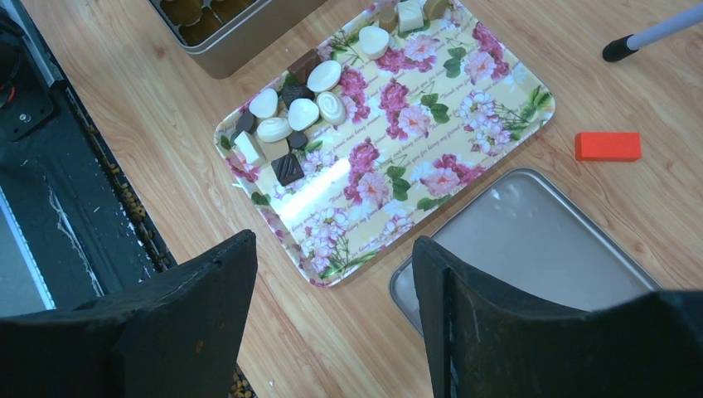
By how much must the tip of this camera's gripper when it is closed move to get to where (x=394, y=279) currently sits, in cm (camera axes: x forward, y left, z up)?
(19.4, -5.1, -6.2)

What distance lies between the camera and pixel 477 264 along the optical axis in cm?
33.3

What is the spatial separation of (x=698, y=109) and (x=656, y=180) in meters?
0.08

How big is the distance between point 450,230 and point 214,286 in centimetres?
27.7

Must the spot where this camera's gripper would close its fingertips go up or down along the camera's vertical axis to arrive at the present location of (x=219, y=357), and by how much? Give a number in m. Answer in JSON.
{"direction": "down", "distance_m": 0.030}

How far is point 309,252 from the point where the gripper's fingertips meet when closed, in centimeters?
21.6

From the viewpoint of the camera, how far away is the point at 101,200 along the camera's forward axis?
0.41m

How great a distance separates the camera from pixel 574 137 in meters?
0.34

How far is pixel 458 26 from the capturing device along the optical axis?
0.38 metres

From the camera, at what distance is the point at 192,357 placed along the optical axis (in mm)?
88

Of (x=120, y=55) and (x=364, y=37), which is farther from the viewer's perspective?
(x=120, y=55)

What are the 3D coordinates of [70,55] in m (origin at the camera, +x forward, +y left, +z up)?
(0.455, 0.359, 0.183)

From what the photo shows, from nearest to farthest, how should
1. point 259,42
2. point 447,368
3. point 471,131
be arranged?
1. point 447,368
2. point 471,131
3. point 259,42

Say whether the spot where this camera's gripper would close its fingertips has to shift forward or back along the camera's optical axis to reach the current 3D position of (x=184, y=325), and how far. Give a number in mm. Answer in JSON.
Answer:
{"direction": "back", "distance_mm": 66}

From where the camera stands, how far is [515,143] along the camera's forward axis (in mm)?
337

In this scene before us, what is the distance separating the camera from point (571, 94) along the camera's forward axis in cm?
35.1

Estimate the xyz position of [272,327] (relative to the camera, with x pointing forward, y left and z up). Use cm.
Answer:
(35.4, 7.5, -13.1)

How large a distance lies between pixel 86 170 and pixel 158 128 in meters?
0.10

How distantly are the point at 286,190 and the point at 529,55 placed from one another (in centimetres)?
28.7

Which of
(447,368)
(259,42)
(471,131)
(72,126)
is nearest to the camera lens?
(447,368)

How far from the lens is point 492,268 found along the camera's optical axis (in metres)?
0.33

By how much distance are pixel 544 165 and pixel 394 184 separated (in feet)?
0.48

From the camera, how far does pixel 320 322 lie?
0.35 metres

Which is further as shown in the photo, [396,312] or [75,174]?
[75,174]

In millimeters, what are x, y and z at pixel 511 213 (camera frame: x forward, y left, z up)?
(337, -157, -16)

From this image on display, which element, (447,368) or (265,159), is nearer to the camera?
(447,368)
